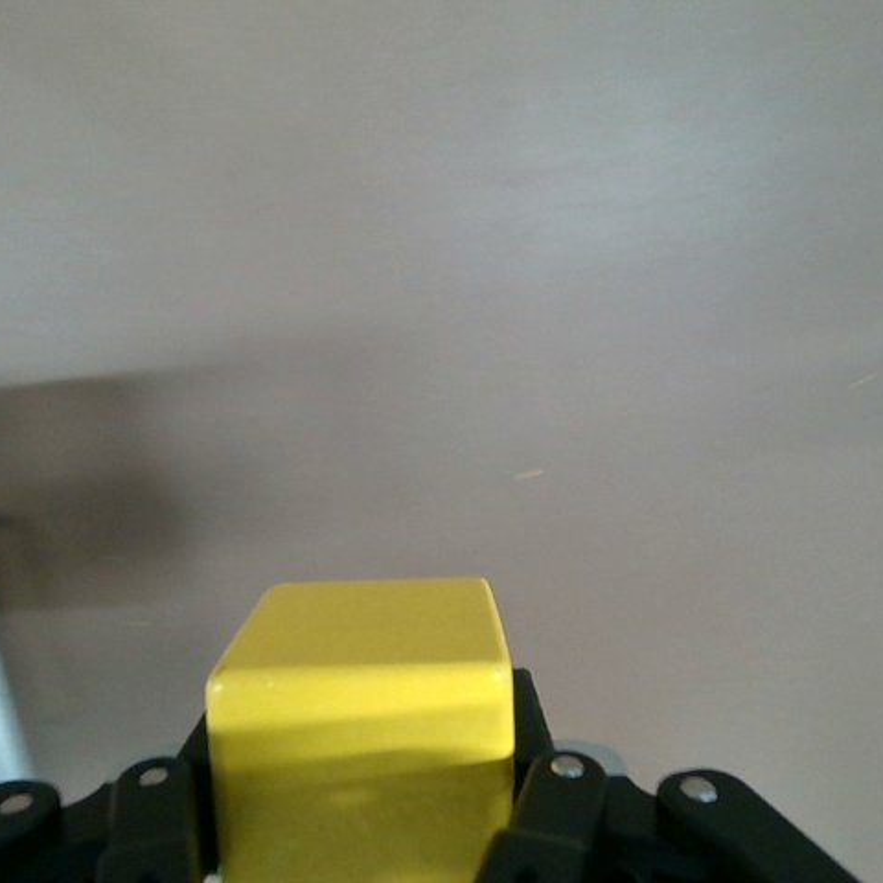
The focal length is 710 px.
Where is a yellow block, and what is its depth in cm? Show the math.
Location: (357, 698)
Edges: (208, 731), (512, 731)
Span in the image = 512 - 208 = 304 px
Physical span ≈ 5.1 cm
Distance from the camera = focal length * physical span / span in the image = 710 * 5.1 / 304 = 11.9 cm
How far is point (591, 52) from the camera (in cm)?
43.7
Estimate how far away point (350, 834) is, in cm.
12.1
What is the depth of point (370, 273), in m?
0.469
